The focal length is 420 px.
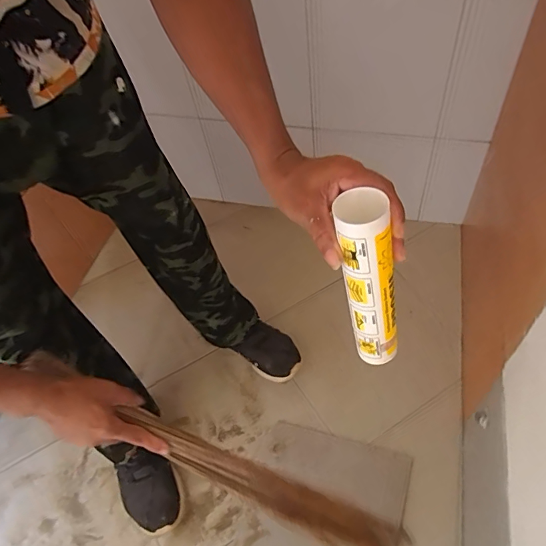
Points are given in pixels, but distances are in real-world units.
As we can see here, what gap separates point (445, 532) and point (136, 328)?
93.5 cm

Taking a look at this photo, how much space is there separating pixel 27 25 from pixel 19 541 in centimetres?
96.2

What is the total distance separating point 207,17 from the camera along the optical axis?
17.54 inches

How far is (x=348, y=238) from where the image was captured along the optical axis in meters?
0.368

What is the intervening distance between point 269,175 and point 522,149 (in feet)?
2.022

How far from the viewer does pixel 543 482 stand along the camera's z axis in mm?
440

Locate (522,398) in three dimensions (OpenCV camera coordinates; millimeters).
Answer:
(363, 184, 553)

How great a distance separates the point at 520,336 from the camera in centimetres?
61.6

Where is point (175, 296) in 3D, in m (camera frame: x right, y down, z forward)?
(-0.211, 0.063, 0.976)

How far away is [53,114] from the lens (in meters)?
0.586

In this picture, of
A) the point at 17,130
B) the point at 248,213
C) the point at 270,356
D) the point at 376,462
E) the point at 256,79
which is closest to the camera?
the point at 256,79

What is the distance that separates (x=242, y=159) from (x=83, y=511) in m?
1.045

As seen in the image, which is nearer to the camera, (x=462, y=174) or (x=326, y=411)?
(x=326, y=411)

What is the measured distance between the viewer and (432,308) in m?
1.130

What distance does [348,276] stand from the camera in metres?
0.405

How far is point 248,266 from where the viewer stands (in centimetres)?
138.4

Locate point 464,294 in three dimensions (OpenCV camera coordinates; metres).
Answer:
(0.532, 0.065, 1.106)

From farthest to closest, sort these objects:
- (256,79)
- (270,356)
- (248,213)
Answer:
(248,213), (270,356), (256,79)

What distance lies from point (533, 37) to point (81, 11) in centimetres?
80.4

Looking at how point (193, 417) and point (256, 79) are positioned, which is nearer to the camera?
point (256, 79)

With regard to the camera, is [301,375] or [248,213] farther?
[248,213]

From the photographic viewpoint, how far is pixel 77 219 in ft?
4.041

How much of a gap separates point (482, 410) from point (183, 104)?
110.6 cm
